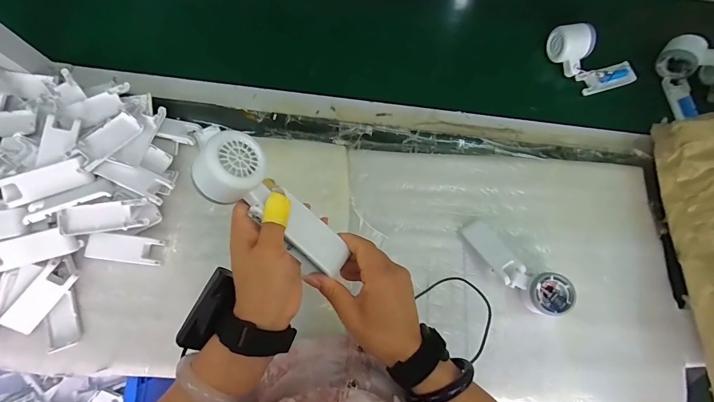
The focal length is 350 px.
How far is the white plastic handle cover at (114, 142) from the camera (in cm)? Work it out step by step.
Edge pixels: (82, 168), (139, 123)
Physical size ≈ 10.3 cm
Size in the image = √((139 − 82)² + (168 − 123)²) = 73 px
Distance from the camera = focal length × physical size / size in the image = 350 × 10.3 / 73 = 49.4 cm
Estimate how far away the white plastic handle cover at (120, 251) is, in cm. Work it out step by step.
Edge pixels: (88, 237), (165, 245)
Physical size ≈ 11.1 cm
Size in the image = √((165 − 88)² + (245 − 237)²) = 77 px
Distance from the camera = focal length × physical size / size in the image = 350 × 11.1 / 77 = 50.5 cm
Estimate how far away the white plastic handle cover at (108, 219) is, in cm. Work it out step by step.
Edge pixels: (56, 213), (147, 203)
Physical size ≈ 12.6 cm
Size in the image = √((147 − 56)² + (213 − 203)²) = 92 px
Distance from the camera = focal length × physical size / size in the image = 350 × 12.6 / 92 = 47.9 cm
